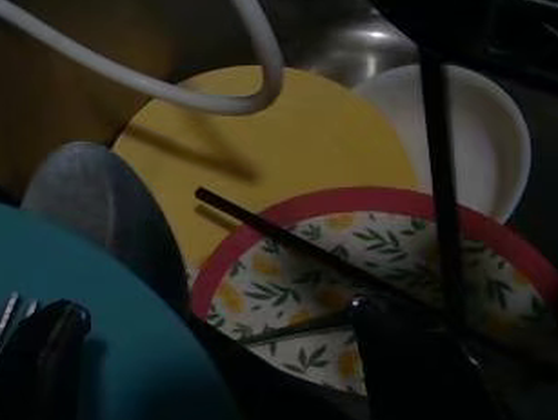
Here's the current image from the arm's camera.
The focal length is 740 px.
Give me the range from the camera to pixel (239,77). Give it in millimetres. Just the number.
524

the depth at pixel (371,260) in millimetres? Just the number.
445

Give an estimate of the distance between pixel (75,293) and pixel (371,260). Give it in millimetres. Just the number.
309

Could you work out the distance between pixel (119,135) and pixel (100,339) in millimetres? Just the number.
370

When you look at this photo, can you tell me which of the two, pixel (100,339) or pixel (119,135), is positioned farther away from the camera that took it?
pixel (119,135)

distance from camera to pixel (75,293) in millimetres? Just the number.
151

